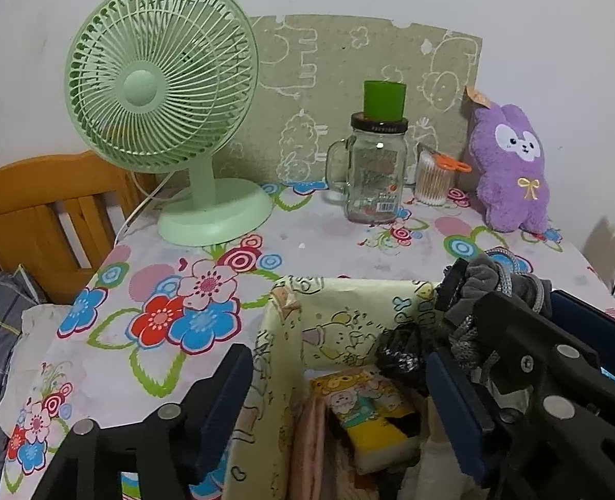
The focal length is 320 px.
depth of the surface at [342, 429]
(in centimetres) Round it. About 16 centimeters
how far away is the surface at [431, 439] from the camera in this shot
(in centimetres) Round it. About 13 centimeters
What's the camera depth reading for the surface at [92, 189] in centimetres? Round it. About 50 centimeters
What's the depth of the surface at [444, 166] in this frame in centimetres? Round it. About 41 centimeters
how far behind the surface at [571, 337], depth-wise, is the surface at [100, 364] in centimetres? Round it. About 18 centimeters
